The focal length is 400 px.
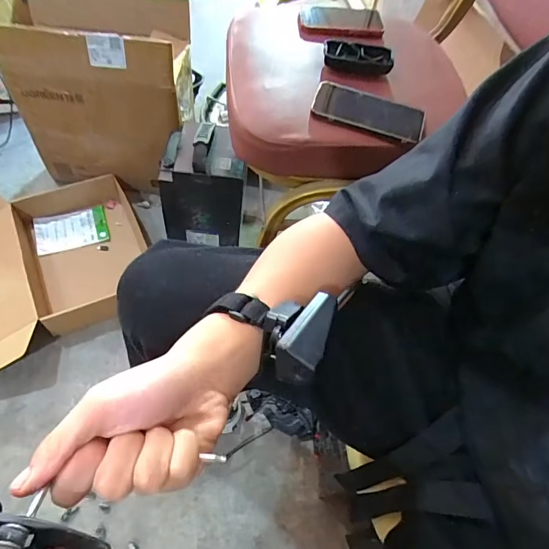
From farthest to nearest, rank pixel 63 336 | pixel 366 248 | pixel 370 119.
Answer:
pixel 63 336, pixel 370 119, pixel 366 248

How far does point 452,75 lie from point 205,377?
2.262ft

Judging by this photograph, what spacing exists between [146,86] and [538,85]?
0.78m

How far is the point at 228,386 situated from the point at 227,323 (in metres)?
0.04

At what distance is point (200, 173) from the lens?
0.83 m

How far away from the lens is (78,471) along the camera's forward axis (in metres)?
0.19

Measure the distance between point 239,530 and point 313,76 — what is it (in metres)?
0.81

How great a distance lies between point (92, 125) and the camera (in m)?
0.94

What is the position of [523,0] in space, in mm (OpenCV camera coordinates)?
(386, -427, 713)

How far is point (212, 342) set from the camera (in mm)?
264

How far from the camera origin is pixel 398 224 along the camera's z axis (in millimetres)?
346

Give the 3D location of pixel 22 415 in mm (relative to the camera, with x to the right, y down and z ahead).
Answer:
(-518, 289, 757)

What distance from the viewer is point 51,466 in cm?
18.9

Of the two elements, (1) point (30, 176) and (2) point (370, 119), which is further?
(1) point (30, 176)

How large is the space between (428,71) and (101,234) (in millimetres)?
822

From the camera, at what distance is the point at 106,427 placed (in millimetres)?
202

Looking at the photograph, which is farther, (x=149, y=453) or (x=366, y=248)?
(x=366, y=248)

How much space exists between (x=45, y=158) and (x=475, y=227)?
3.522 ft

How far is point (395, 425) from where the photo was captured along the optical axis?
0.43 m

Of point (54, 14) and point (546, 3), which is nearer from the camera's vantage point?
point (546, 3)

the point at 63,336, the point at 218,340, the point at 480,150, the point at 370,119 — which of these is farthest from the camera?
the point at 63,336

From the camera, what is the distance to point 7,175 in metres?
1.14

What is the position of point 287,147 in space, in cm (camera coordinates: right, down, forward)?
(1.5, -18.3, 61.2)
